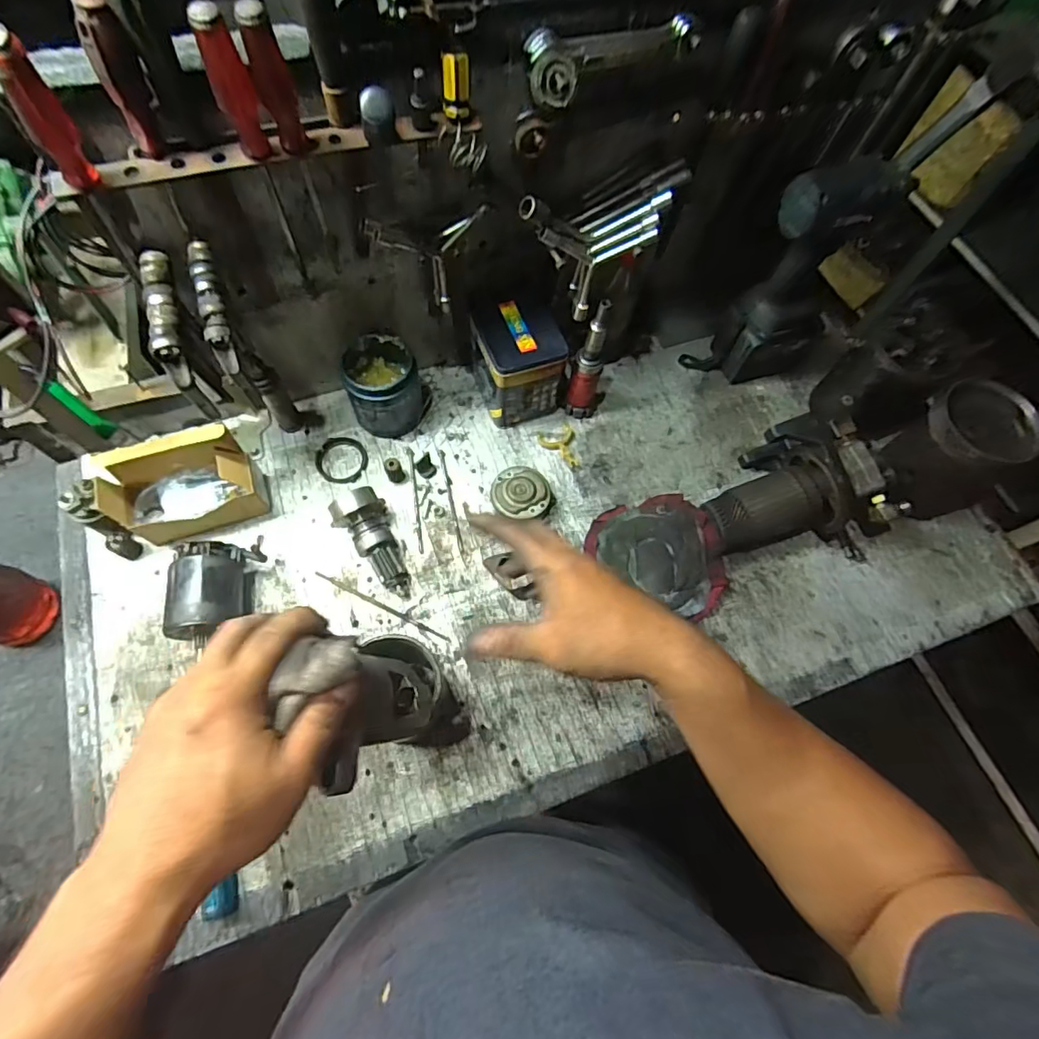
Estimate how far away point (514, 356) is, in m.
0.658
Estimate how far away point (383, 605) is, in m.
0.633
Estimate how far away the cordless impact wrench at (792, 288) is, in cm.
67.5
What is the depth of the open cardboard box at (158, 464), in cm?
62.1
